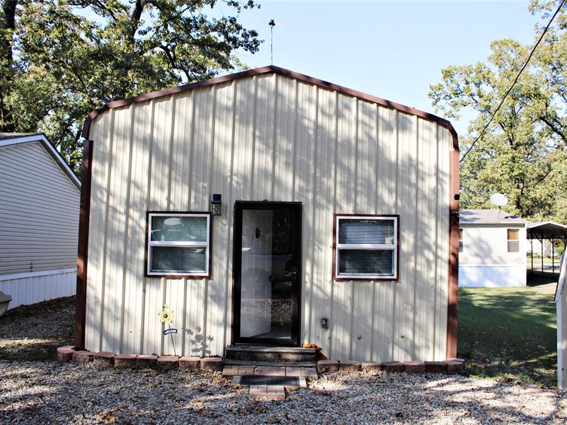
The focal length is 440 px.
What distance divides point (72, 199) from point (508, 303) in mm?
13833

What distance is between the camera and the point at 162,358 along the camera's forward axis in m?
6.03

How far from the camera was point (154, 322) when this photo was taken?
6228mm

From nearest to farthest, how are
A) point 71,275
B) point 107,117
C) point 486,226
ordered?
point 107,117 < point 71,275 < point 486,226

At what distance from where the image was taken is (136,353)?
243 inches

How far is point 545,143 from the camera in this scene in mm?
28203

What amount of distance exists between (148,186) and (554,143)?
28246 mm

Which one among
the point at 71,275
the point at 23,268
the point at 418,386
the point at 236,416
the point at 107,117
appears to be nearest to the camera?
the point at 236,416

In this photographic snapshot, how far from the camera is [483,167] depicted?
3431cm

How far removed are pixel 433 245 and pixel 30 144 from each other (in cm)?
1033

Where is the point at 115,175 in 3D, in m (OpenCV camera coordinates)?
(-2.45, -0.54, 6.40)

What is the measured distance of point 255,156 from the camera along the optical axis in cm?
640

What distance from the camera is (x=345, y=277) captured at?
625 cm

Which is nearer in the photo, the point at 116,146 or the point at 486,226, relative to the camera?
the point at 116,146

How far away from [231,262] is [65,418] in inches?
108

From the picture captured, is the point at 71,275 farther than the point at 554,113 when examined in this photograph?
No

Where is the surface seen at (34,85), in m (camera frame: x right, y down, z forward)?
(-9.06, -4.64, 15.96)

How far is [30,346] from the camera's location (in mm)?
7176

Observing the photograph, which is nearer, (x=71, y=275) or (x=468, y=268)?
(x=71, y=275)

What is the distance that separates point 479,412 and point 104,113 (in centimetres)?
620

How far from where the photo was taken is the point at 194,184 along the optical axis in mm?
6374

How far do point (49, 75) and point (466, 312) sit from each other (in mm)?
17171

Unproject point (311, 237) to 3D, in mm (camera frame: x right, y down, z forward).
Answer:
(402, 363, 6314)
